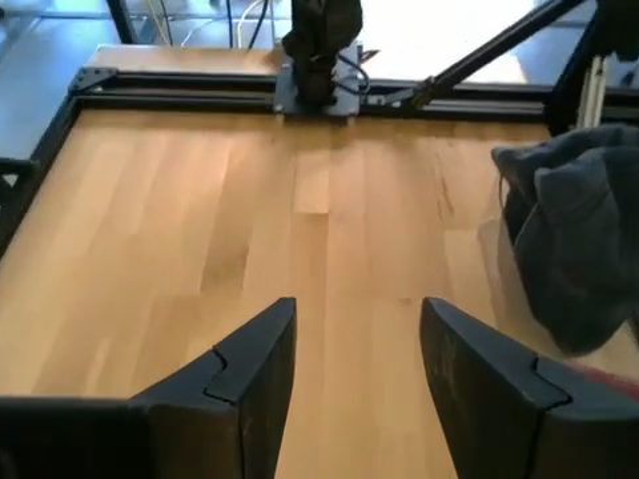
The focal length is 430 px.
(1) What's the depth to the spot at pixel [301, 236]?
a. 209.8 cm
b. 105.8 cm
c. 53.4 cm
d. 415.9 cm
Solution: c. 53.4 cm
(2) Find the distance between the spot at pixel [53, 268] and the spot at pixel [429, 160].
a. 50.6 cm
b. 25.9 cm
c. 98.9 cm
d. 193.4 cm
Solution: a. 50.6 cm
(3) Which one's further back, the spot at pixel [53, 268] or the spot at pixel [429, 160]?
a. the spot at pixel [429, 160]
b. the spot at pixel [53, 268]
Solution: a. the spot at pixel [429, 160]
(4) What's the range from the camera to the spot at pixel [3, 59]?
a. 61.4 cm
b. 147.8 cm
c. 229.4 cm
d. 95.2 cm
Solution: c. 229.4 cm
(5) Is the spot at pixel [406, 387] out past 91 cm from the camera?
a. No
b. Yes
Solution: a. No
(6) Need depth of the spot at pixel [15, 63] from the camera.
a. 400.2 cm
b. 227.9 cm
Solution: b. 227.9 cm
(7) What's the as-the-crow-flies distance from the spot at pixel [15, 63] to the spot at pixel [406, 387]?
a. 1483.4 cm
b. 483.6 cm
c. 276.2 cm
d. 847.0 cm
Solution: c. 276.2 cm
